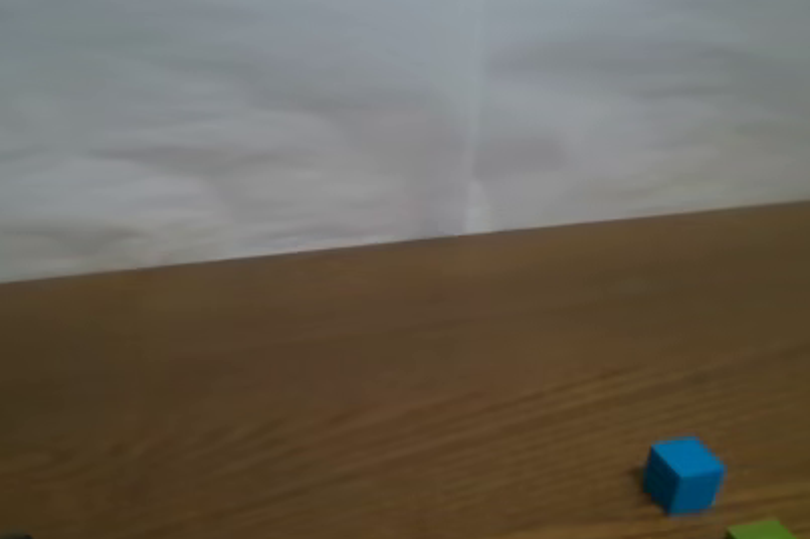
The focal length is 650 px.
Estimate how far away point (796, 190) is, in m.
0.74
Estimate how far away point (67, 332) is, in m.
0.52
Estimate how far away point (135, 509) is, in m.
0.35
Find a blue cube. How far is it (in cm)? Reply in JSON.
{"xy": [684, 473], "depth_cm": 32.4}
